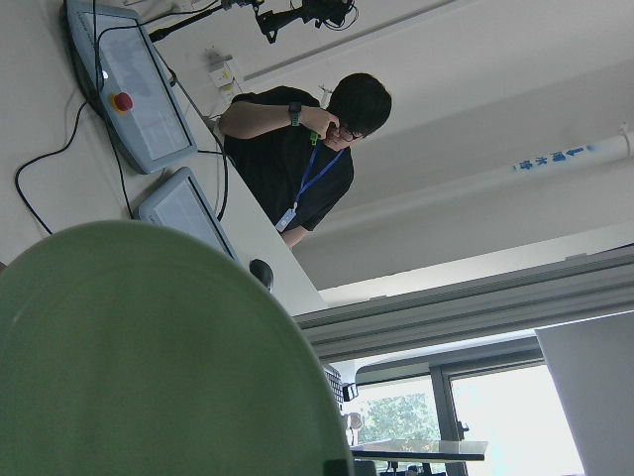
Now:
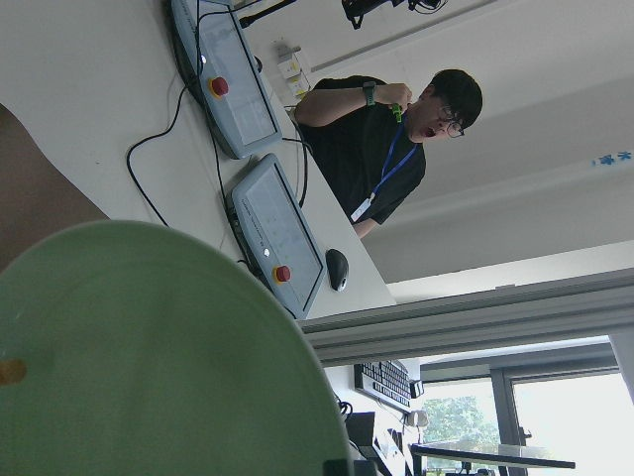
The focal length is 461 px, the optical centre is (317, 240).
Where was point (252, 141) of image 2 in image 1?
[161, 155]
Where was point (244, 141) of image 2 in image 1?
[152, 156]
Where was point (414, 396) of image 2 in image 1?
[347, 399]
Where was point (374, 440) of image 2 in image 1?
hidden
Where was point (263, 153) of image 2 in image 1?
[176, 166]
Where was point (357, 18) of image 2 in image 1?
[272, 32]
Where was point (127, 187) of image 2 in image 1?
[15, 208]
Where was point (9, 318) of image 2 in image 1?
out of view
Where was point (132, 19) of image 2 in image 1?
[23, 35]
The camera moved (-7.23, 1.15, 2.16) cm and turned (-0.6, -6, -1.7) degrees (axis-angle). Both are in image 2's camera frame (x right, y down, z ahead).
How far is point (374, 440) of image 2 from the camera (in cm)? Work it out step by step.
In image 1: hidden, so can't triangulate
Estimated depth: about 104.8 cm
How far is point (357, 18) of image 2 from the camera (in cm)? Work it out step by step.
In image 1: (272, 32)
Lens distortion: small
Corrected for the turn = (272, 32) rotated by (0.6, 6, 1.7) degrees = (327, 26)
Disparity in x = 327 - 357 = -30 px
Pixels from centre = 327 - 317 = 10 px
Depth = (focal length * move right - pixels from centre * move ahead) / disparity = (461 * (-7.23) - 10 * 2.16) / (-30) = (-3333.03 - 21.6) / (-30) = -3354.63 / (-30) = 111.8 cm
